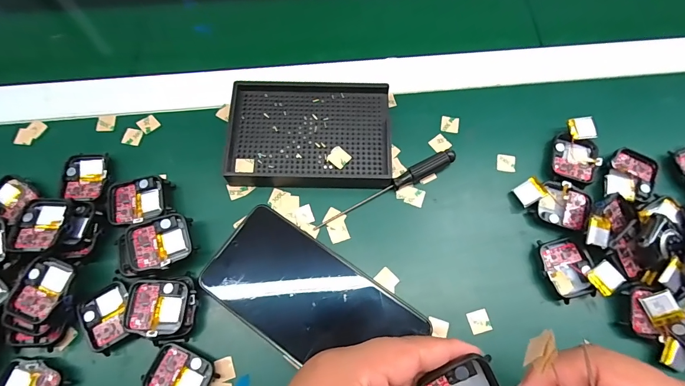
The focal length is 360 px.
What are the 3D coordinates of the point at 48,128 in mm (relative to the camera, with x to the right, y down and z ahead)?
(-267, -58, 325)

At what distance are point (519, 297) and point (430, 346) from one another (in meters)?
0.125

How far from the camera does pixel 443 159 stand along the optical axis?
301 mm

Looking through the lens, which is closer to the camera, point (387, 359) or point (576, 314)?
point (387, 359)

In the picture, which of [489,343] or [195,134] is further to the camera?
[195,134]

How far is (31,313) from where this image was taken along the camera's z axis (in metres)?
0.245

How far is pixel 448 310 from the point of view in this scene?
0.274 meters

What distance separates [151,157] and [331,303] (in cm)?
20.0

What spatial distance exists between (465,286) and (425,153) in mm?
116

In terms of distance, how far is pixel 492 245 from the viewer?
0.291 m

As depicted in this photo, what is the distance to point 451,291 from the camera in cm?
27.9

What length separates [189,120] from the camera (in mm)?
328

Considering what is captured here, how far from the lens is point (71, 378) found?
0.835ft

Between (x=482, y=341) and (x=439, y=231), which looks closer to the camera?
(x=482, y=341)

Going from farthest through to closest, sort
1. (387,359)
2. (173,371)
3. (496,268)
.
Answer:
(496,268) → (173,371) → (387,359)

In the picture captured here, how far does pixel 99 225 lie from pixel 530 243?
341 millimetres

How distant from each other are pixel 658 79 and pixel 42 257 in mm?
545

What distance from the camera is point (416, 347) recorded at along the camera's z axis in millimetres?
186

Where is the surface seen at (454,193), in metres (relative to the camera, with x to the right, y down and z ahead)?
(0.095, 0.000, 0.304)

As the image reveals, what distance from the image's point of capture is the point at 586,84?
343mm

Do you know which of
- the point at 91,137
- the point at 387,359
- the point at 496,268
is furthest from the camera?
the point at 91,137

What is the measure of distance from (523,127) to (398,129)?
0.115 meters

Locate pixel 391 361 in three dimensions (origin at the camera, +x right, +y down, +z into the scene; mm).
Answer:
(24, 83, 176)
